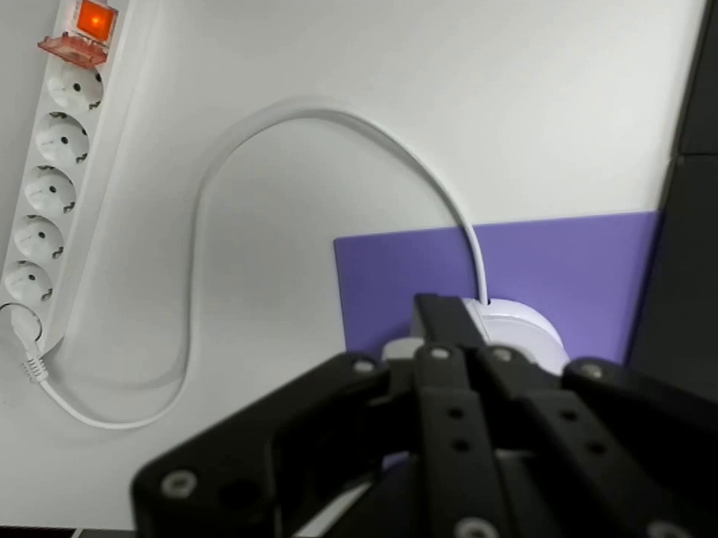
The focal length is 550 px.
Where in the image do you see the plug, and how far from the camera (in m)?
(24, 329), 0.448 m

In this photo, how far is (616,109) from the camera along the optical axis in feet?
1.343

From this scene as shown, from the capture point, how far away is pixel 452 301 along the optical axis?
159 mm

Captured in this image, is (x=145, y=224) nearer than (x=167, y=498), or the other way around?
(x=167, y=498)

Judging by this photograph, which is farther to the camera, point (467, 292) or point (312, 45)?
point (467, 292)

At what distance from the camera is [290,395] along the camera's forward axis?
10.9 centimetres

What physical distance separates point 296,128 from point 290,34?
6.7 cm

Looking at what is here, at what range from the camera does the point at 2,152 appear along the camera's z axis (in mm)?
436

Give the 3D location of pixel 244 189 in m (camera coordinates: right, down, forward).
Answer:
(-0.094, -0.065, 0.445)

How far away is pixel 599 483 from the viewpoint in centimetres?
8.0

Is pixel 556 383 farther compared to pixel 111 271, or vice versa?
pixel 111 271

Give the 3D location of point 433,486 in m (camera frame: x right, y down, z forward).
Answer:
(0.010, 0.031, 0.078)

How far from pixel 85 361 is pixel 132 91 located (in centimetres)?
26.1

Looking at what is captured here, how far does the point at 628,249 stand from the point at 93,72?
42.9 cm

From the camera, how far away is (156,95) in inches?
16.47

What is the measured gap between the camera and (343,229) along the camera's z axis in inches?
17.92

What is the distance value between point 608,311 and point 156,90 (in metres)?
0.409

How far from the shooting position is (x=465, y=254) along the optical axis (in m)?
0.458
